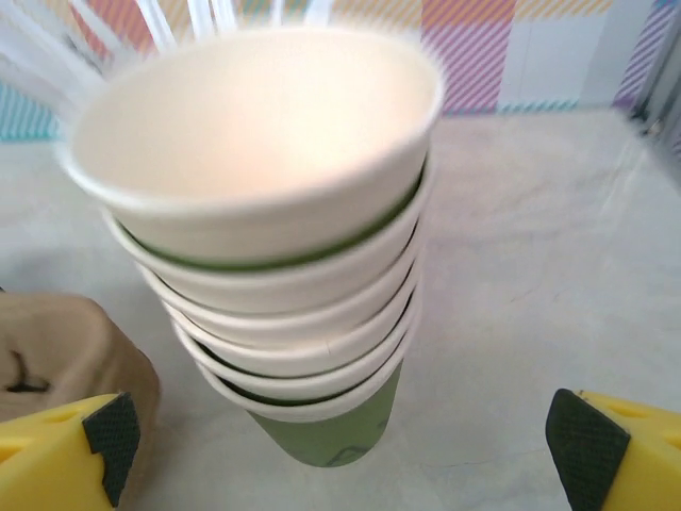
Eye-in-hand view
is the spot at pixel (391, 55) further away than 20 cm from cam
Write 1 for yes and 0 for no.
0
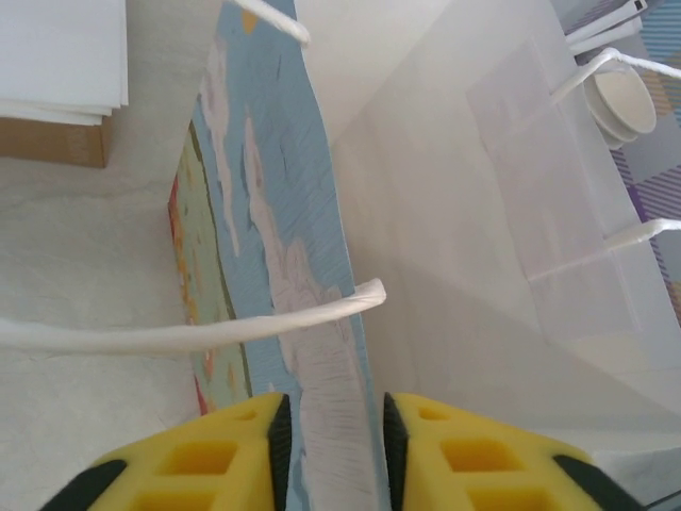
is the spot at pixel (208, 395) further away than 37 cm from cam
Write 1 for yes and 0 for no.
0
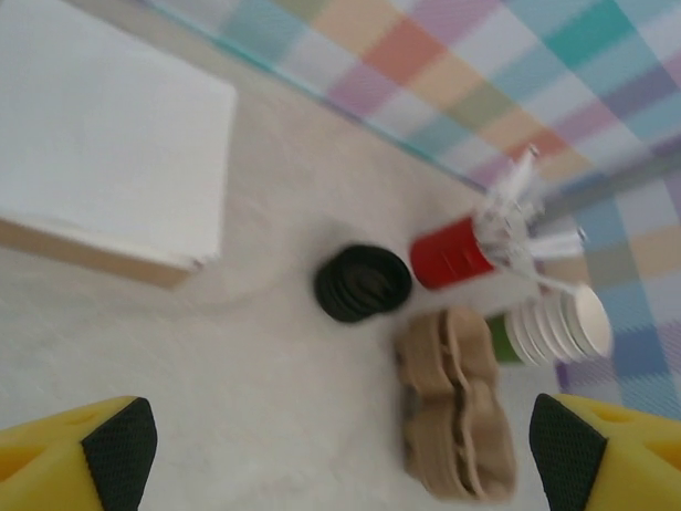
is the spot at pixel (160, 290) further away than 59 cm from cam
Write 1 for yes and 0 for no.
0
